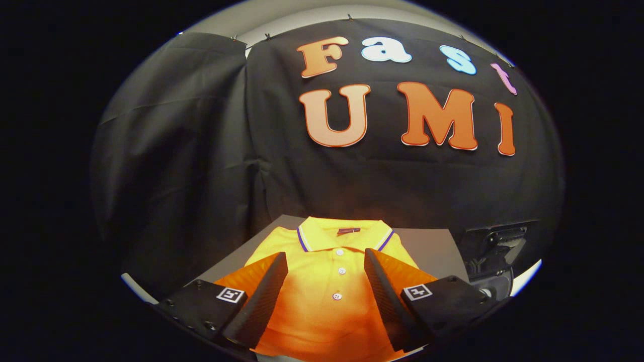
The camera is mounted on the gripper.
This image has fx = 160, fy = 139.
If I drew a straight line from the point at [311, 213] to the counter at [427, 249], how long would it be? 73.2 centimetres
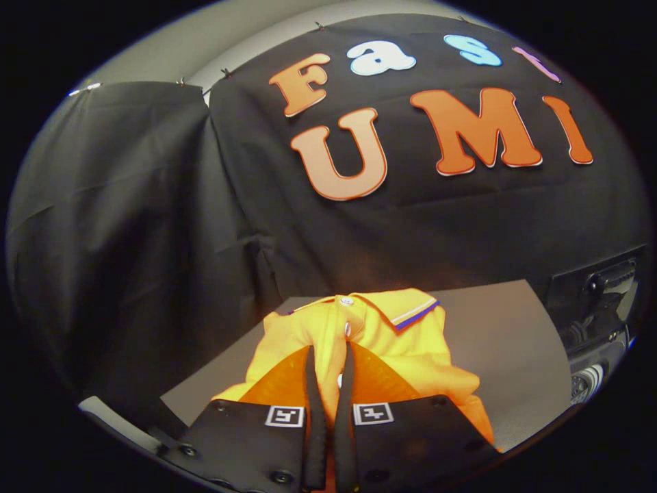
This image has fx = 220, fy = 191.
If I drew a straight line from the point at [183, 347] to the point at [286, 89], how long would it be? 114.5 centimetres
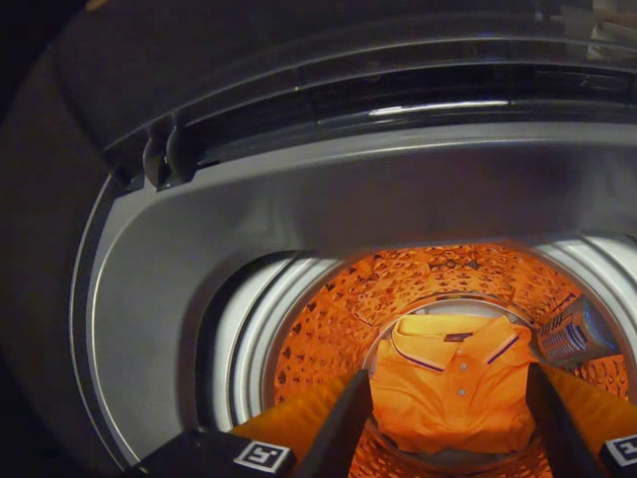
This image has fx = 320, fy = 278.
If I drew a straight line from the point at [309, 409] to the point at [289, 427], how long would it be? 1.7 centimetres
